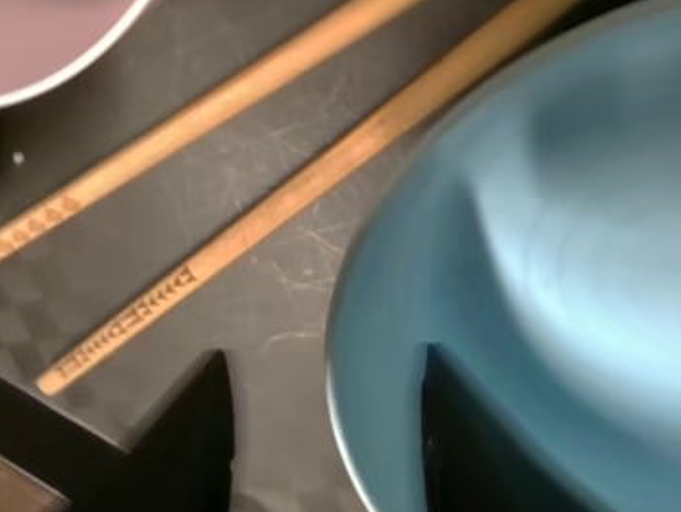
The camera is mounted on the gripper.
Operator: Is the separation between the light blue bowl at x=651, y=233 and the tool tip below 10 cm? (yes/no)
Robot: yes
